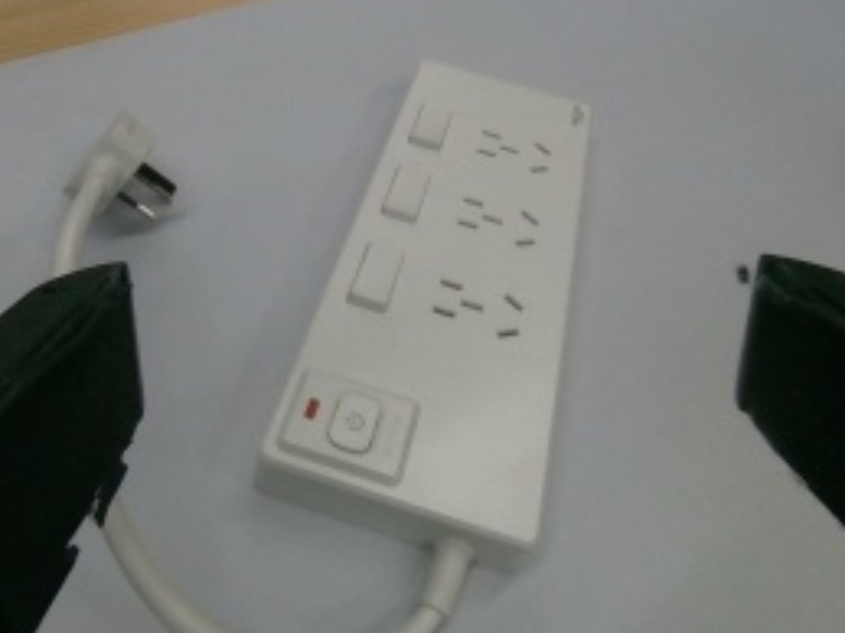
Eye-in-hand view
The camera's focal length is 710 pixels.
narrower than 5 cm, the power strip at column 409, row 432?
Nope
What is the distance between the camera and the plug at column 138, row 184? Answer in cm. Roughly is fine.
It's about 28 cm away.
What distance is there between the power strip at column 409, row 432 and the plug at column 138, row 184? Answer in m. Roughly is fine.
approx 0.15 m
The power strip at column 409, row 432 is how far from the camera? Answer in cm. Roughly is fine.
It's 22 cm away.
